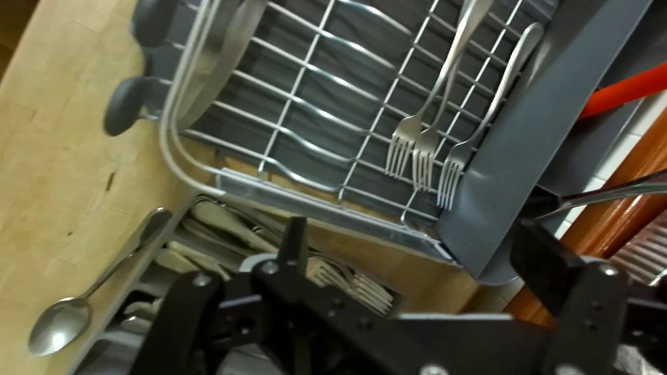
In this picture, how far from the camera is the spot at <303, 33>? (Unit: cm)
35.2 cm
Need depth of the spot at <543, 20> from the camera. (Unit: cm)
41.7 cm
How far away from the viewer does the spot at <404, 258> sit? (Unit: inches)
20.9 in
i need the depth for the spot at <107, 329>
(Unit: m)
0.390 m
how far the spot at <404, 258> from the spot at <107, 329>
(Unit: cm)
36.0 cm
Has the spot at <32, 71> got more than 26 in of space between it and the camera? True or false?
false
